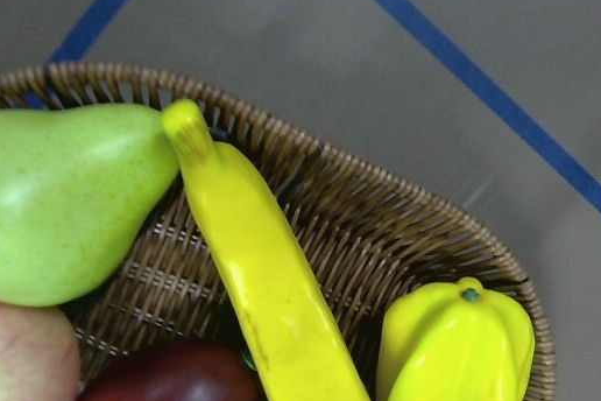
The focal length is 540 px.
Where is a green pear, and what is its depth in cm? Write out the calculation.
Pixel: (61, 188)
Edge pixels: (68, 110), (68, 300)
Apparent span = 300 − 110 = 190 px
Physical span ≈ 6.5 cm
Distance = focal length × physical span ÷ apparent span = 540 × 6.5 ÷ 190 = 18.5 cm
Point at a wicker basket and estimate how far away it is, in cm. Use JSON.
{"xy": [376, 236], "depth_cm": 24.7}
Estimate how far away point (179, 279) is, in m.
0.24
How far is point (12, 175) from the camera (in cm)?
16.4
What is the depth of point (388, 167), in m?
0.26
